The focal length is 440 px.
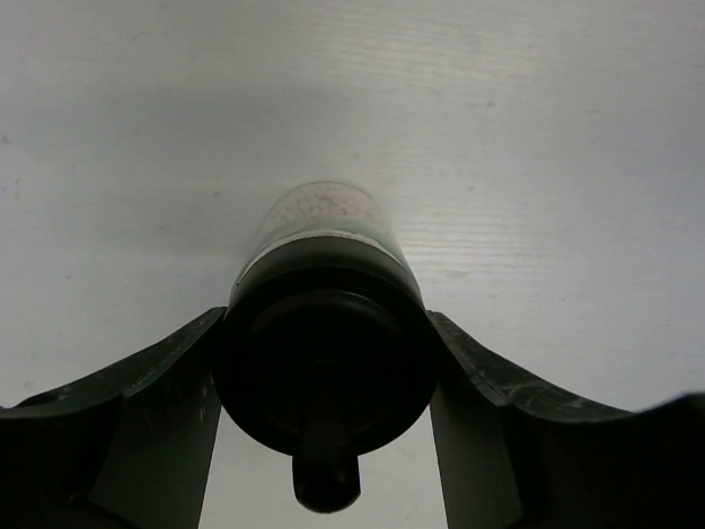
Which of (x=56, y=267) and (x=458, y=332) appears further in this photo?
(x=56, y=267)

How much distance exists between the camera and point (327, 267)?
0.374ft

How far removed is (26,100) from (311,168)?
0.13 m

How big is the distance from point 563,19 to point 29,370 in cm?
31.4

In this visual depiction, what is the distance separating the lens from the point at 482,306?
237mm

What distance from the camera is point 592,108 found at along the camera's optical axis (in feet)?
0.67

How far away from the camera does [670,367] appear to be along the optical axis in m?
0.26

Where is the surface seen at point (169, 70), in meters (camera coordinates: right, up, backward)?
(-0.078, 0.083, -0.188)

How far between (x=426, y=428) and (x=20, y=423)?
24.1 centimetres

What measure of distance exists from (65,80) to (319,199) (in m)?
0.12

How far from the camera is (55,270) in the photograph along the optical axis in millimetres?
215

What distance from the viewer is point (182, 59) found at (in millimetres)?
187

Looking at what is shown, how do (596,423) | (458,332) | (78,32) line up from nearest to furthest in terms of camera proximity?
1. (596,423)
2. (458,332)
3. (78,32)

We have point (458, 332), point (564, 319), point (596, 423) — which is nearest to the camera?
point (596, 423)

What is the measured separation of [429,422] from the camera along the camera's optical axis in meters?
0.26

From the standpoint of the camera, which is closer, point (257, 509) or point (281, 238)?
point (281, 238)

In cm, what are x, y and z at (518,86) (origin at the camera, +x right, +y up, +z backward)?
(7.4, 8.0, -20.0)

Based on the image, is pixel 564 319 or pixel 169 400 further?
pixel 564 319

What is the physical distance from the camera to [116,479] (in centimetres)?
7.2

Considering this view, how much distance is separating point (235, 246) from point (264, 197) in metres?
0.03

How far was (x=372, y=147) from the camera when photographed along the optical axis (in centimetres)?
20.5

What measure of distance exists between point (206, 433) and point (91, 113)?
0.15 meters

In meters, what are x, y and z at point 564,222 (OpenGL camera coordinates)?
(0.106, 0.021, -0.224)
